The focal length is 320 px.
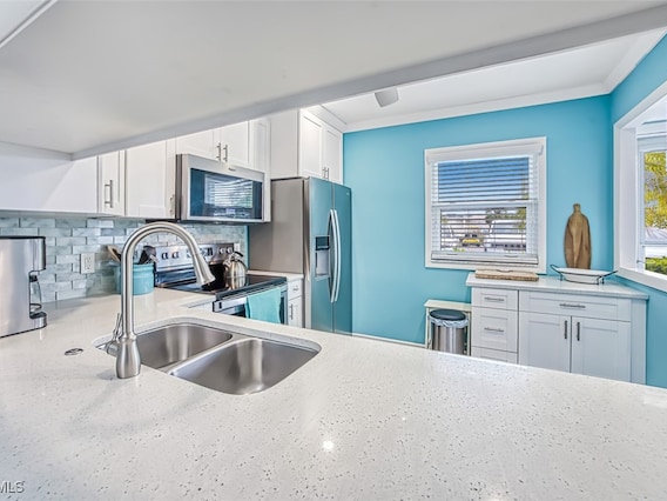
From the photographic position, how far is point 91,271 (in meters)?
1.88

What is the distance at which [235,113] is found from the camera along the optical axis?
883 mm

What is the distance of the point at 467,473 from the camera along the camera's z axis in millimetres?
528

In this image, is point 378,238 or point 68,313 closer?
point 68,313

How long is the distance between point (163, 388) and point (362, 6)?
0.90 metres

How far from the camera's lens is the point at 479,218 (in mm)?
3299

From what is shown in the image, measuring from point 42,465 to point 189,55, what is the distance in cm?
77

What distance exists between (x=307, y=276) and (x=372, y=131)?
1945 millimetres

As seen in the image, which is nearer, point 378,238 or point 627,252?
point 627,252

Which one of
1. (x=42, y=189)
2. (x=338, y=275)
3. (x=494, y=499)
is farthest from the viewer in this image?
(x=338, y=275)

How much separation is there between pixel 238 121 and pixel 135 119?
1.05 feet

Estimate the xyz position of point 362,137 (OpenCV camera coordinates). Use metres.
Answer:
(0.33, -1.33, 3.73)

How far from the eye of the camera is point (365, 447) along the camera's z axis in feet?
1.91

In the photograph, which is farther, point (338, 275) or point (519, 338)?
point (338, 275)

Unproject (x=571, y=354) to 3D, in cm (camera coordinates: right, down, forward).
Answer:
(178, 78, 247)

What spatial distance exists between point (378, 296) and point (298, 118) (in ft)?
6.88

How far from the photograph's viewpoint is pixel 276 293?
95.1 inches

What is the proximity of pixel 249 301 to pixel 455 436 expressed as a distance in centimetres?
174

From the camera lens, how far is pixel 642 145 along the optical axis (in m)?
2.69

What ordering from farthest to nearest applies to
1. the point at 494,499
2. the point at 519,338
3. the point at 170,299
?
the point at 519,338, the point at 170,299, the point at 494,499

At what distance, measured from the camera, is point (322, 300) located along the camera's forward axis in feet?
9.89

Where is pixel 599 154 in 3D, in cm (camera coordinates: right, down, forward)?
(228, -82, 285)

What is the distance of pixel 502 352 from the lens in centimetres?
266
